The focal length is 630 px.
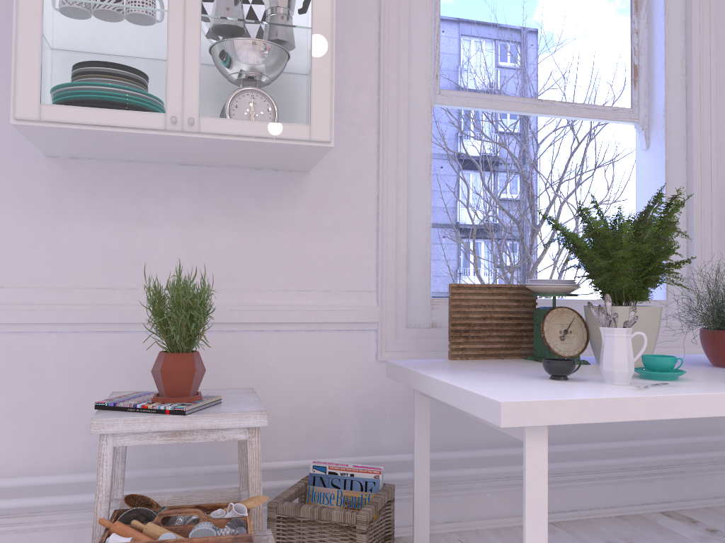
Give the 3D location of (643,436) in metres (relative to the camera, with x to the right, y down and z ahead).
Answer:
(1.10, 0.65, 2.46)

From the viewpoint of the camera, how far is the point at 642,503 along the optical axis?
2398 mm

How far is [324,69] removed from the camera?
176 centimetres

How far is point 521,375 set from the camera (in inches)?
62.6

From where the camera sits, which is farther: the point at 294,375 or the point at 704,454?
the point at 704,454

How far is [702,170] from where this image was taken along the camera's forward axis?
8.43 ft

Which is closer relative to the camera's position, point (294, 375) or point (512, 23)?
point (294, 375)

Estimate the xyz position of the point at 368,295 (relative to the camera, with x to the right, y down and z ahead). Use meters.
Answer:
(0.02, 0.08, 2.18)

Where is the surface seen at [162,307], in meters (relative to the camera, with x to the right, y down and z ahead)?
(-0.50, 0.09, 1.57)

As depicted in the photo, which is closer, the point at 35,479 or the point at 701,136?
the point at 35,479

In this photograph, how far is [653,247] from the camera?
171 cm

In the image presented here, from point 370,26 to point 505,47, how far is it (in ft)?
2.05

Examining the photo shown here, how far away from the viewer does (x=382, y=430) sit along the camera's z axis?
2.19 m

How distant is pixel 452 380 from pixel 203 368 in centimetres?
63

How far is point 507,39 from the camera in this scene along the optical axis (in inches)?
99.4

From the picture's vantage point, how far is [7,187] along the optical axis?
190 centimetres

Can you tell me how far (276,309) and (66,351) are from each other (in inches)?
25.7

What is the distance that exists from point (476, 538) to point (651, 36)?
2150 mm

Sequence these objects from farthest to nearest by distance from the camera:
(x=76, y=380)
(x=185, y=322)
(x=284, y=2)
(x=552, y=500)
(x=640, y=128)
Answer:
(x=640, y=128) → (x=552, y=500) → (x=76, y=380) → (x=284, y=2) → (x=185, y=322)

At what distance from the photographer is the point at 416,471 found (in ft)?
6.14

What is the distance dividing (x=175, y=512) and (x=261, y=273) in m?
0.91

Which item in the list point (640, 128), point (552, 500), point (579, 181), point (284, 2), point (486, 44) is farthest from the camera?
point (579, 181)

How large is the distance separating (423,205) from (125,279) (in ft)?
3.45
